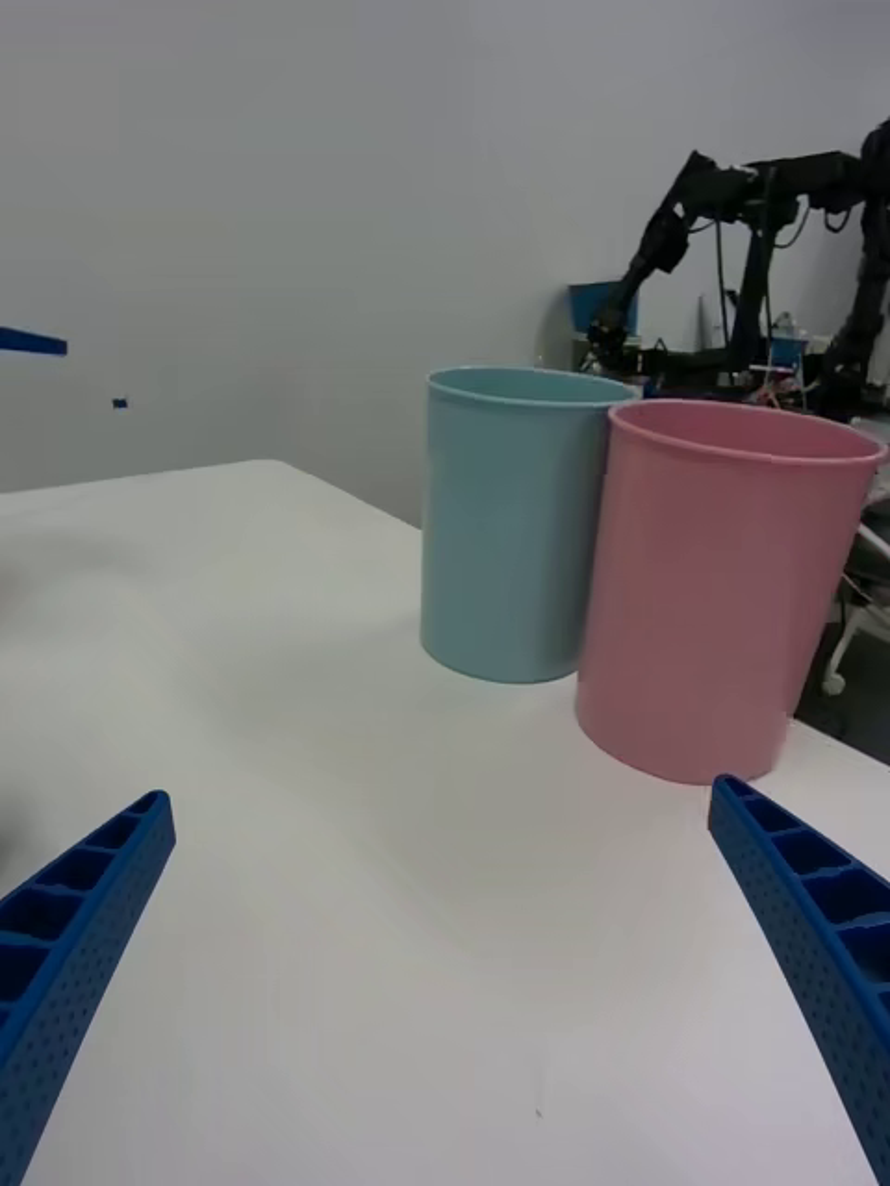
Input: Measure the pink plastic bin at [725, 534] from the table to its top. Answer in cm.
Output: roughly 22.0 cm
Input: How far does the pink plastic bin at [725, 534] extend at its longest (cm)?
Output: roughly 26.6 cm
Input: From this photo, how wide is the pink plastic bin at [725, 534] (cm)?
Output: roughly 14.1 cm
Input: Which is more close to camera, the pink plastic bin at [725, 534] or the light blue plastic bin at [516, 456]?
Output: the pink plastic bin
